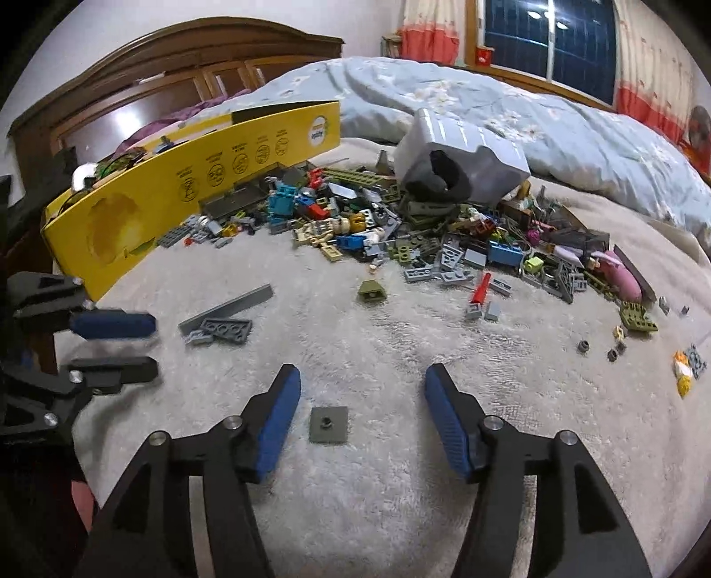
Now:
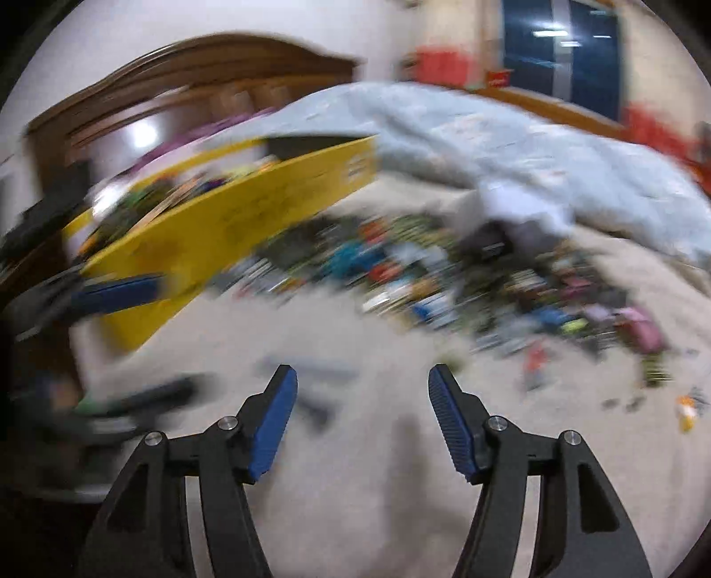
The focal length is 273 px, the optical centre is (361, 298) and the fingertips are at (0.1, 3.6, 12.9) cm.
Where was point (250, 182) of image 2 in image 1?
[205, 139]
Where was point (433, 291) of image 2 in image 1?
[367, 226]
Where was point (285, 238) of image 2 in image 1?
[235, 190]
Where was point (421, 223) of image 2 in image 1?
[371, 172]
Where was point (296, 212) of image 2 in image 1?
[252, 170]
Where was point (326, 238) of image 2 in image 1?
[270, 186]
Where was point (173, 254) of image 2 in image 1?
[129, 208]
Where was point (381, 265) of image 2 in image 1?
[316, 204]
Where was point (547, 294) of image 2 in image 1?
[502, 232]
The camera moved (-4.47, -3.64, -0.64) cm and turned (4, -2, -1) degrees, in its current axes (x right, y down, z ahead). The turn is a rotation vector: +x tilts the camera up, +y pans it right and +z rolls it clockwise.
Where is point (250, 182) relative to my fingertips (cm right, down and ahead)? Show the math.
Match in image 1: (205, 139)
Lens distortion: too large to triangulate
Depth by eye: about 23.9 cm
Right of the camera: about -11.1 cm
Down from the camera: about -11.6 cm
Offset = (right, down, depth) - fingertips = (-11.1, -11.6, 23.9) - (0.1, 3.6, 12.9) = (-11.2, -15.2, 11.0) cm
Is that point where the fingertips would close? no
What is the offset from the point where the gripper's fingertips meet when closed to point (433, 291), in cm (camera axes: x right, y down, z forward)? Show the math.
Match in image 1: (367, 226)
Lens distortion: small
With the camera's turn undone = (367, 226) rotated by (-4, 2, 1) degrees = (377, 246)
Parallax in x = 377 - 433 = -56 px
Pixels from centre = 377 - 361 = 16 px
Depth = (focal length * move right - pixels from centre * move ahead) / parallax = (273 * (-4.47) - 16 * (-0.64)) / (-56) = (-1220.31 - (-10.24)) / (-56) = -1210.07 / (-56) = 21.6 cm
Right of the camera = (x - centre x) * depth / focal length = (433 - 361) * 21.6 / 273 = 5.7 cm
Down from the camera = (y - centre y) * depth / focal length = (291 - 298) * 21.6 / 273 = -0.6 cm
Offset = (right, down, depth) - fingertips = (5.7, -0.6, 21.6) - (0.1, 3.6, 12.9) = (5.6, -4.2, 8.7) cm
Is that point where the fingertips would close? no
